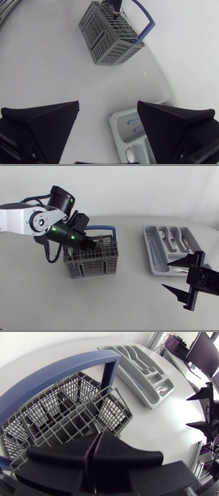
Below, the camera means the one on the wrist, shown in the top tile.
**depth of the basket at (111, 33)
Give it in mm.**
Approx. 243 mm.

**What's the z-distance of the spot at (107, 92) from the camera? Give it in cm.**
Approx. 29.9 cm.

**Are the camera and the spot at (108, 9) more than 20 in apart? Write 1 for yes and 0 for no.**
0

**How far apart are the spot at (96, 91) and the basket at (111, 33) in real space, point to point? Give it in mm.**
Approx. 157 mm.

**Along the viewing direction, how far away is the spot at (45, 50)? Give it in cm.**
Approx. 23.2 cm.

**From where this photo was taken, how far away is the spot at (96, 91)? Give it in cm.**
Approx. 27.6 cm.

